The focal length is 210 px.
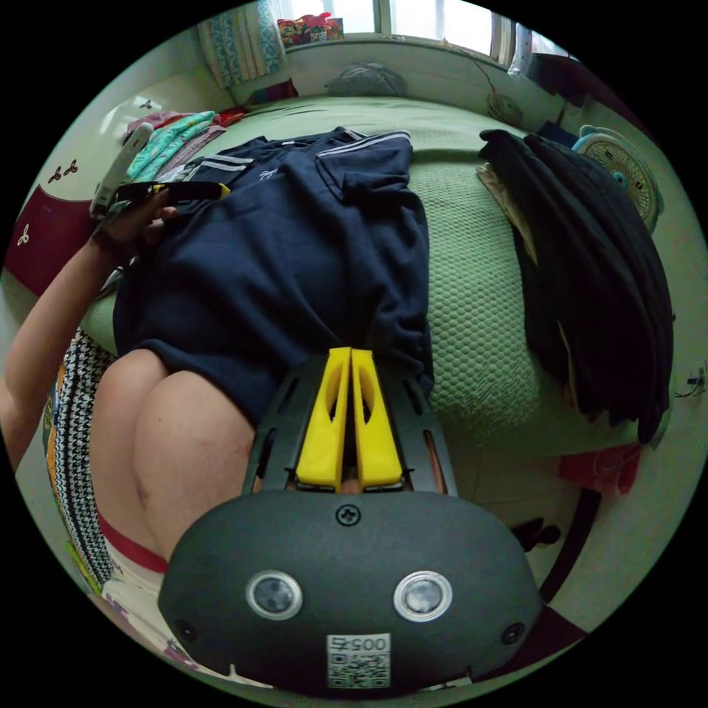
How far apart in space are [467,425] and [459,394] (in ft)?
0.112

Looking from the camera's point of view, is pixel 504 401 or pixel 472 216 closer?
pixel 504 401

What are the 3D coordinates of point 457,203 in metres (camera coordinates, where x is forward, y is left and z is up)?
(0.186, -0.121, 0.186)

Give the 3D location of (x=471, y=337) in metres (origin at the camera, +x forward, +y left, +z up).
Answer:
(0.150, -0.093, 0.018)

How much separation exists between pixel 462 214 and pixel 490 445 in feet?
0.824

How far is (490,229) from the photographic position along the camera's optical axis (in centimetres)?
17.5

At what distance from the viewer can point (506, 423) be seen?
5.90 inches

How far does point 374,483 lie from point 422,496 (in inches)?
0.68

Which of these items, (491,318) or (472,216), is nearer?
(491,318)

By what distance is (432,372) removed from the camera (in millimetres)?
147

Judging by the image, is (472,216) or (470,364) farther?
(472,216)

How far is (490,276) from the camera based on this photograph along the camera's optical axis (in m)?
0.159

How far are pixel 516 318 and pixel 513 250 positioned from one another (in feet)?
0.292

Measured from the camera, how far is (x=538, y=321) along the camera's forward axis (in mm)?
133

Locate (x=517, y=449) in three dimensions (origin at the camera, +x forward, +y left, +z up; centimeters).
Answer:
(16.4, -16.9, -9.5)

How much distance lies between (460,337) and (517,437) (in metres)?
0.119

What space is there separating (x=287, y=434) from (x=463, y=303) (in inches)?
6.37

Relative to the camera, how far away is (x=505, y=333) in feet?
0.481

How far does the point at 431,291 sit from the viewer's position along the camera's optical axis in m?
0.160

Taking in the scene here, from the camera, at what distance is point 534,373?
5.47 inches

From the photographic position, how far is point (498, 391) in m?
0.145
